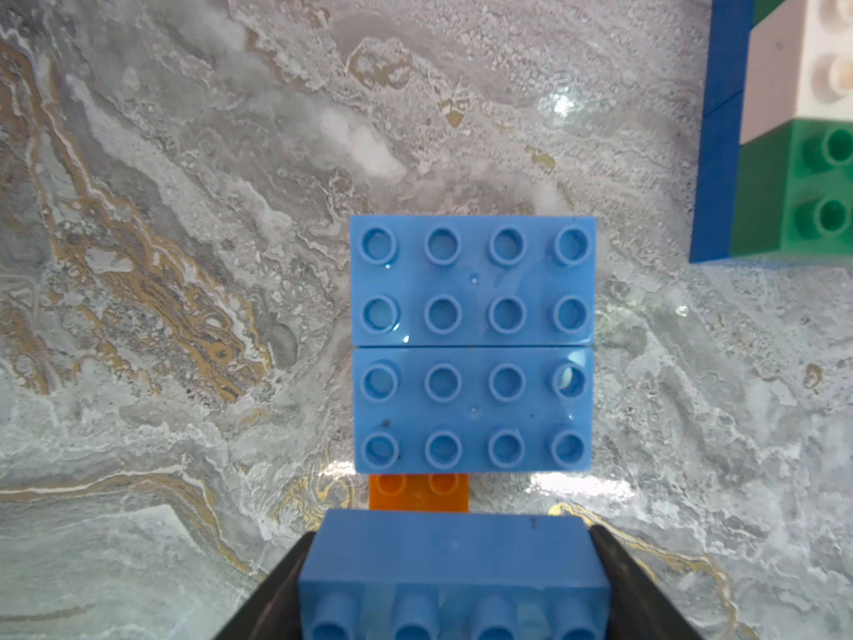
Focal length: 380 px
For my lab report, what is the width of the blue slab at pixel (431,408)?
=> roughly 1.2in
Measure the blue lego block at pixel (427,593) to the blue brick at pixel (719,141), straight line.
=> roughly 5.9in
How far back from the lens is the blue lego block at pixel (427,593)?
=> roughly 2.8in
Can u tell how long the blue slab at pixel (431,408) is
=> roughly 2.4in
